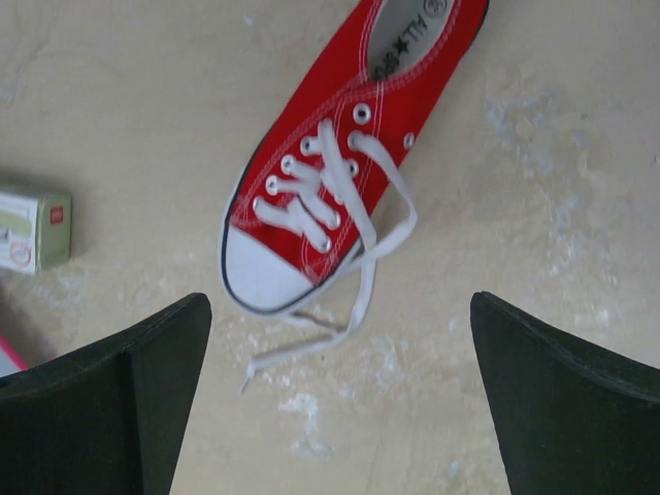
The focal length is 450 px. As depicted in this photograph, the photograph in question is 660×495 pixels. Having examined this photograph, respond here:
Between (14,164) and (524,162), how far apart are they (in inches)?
14.77

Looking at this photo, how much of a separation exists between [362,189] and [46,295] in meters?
0.29

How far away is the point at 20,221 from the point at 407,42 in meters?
0.29

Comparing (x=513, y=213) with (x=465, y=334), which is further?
(x=465, y=334)

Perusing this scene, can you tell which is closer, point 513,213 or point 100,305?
point 513,213

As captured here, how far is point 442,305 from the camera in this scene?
309 mm

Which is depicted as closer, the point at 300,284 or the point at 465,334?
the point at 300,284

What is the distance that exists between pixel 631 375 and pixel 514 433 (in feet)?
0.14

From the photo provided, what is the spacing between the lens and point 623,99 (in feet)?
0.86

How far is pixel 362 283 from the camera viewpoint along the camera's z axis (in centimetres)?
31.6

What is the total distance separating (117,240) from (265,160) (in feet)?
0.51

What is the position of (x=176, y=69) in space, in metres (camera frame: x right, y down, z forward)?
(-0.105, -0.122, 0.312)

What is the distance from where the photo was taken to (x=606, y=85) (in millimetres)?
262

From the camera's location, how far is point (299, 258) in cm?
27.5

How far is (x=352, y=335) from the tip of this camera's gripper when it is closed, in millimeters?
184

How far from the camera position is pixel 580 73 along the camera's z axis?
26.3 cm

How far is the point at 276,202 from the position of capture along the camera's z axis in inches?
10.62

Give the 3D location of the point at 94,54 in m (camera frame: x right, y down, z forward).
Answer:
(-0.166, -0.137, 0.321)

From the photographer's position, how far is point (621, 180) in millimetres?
271

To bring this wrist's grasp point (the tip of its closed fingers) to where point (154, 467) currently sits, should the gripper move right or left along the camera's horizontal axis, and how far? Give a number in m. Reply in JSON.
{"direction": "left", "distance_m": 0.045}

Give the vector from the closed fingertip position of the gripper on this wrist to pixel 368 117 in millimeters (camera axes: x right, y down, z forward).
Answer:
(18, -88, 93)

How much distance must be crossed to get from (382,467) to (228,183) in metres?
0.25

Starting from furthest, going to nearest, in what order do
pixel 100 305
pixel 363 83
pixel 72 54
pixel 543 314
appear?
pixel 100 305
pixel 72 54
pixel 543 314
pixel 363 83

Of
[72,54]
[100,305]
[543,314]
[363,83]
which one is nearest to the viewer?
[363,83]

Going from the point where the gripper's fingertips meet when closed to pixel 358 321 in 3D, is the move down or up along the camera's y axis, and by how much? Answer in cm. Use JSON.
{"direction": "down", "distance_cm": 3.6}

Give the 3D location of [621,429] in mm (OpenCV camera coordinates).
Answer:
(45, 28, 67)

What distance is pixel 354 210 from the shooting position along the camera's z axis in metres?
0.25
